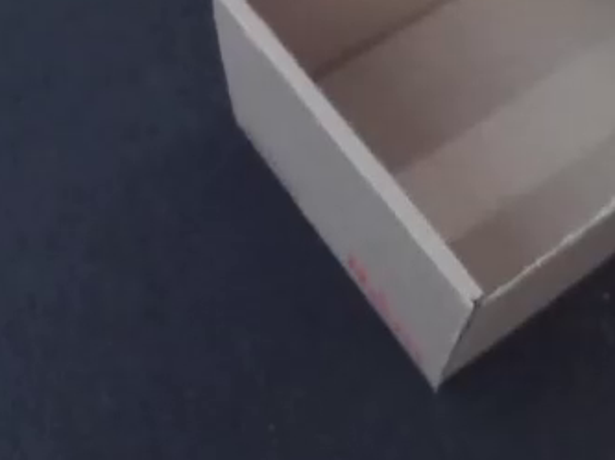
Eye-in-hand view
Next: the spot at (283, 111) or the spot at (71, 117), which is closer to the camera?
Answer:
The spot at (283, 111), I think.
delta depth the spot at (72, 226) vs the spot at (268, 37)?
Answer:
The spot at (72, 226) is farther by 73 millimeters.
How far is the spot at (481, 266) from where the picture was taken?
Answer:
It's roughly 366 millimeters from the lens.
How far away from the viewer does the spot at (558, 268) sit?
Answer:
Depth: 307 millimeters.
